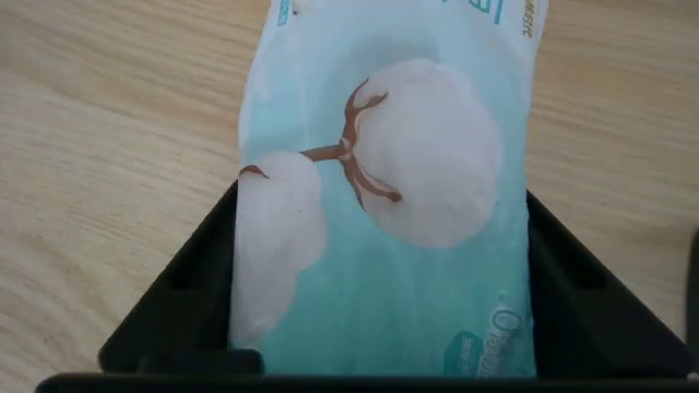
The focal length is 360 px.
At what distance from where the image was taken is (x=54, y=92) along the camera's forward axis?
0.665 ft

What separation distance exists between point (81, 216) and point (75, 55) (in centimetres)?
10.3

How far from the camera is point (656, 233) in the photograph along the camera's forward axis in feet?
0.54

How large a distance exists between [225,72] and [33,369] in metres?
0.17

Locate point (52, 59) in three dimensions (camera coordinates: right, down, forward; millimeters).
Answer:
(-176, -82, 210)

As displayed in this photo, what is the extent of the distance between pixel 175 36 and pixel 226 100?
0.190 feet

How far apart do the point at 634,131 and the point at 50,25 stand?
0.34m

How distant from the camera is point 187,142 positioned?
189 mm

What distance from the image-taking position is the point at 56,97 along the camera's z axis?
0.20 metres

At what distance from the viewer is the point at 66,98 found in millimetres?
201

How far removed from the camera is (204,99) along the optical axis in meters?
0.20

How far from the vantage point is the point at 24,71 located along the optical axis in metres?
0.21

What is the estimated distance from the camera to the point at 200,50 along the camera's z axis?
8.16 inches

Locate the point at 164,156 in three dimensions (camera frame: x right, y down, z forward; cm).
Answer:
(-9.7, -2.1, 18.7)

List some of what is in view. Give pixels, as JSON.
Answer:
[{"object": "pack", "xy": [437, 284]}]
